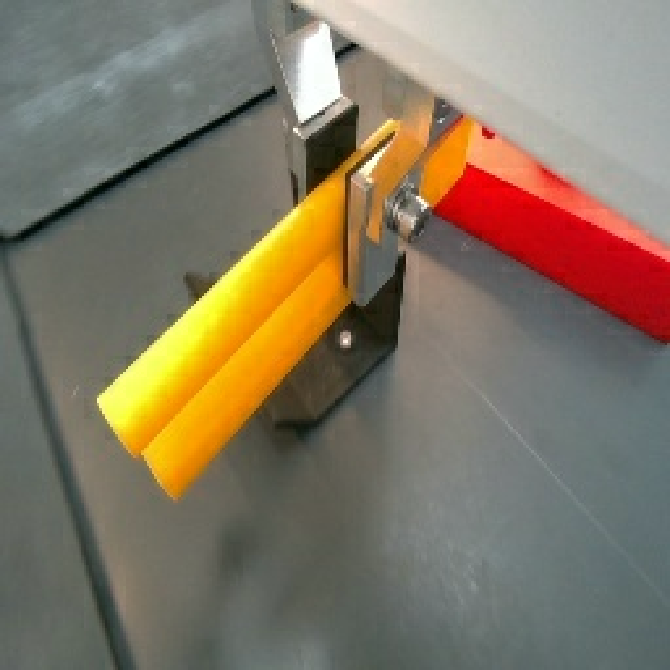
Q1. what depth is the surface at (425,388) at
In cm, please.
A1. 28.9 cm

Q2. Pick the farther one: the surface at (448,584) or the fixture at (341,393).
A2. the fixture at (341,393)

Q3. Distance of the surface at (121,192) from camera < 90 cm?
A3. yep

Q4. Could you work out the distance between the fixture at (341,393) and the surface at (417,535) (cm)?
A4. 8.4 cm

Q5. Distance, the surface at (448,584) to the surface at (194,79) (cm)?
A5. 42.8 cm

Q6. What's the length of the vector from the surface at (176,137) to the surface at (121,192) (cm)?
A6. 7.1 cm

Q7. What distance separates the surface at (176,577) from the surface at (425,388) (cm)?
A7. 18.4 cm

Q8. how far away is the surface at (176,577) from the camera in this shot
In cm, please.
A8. 24.1 cm

